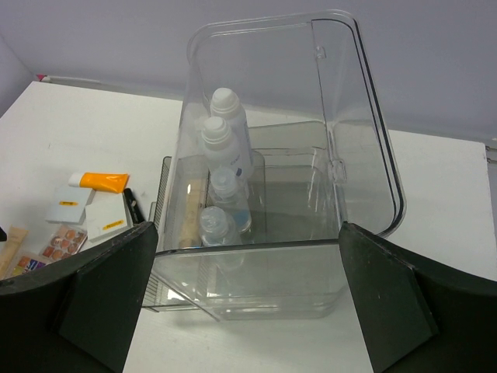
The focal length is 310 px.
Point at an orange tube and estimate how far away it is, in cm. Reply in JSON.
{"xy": [99, 182], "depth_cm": 61.1}
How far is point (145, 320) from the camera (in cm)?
48.1
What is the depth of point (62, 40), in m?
0.712
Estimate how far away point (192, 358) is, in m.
0.446
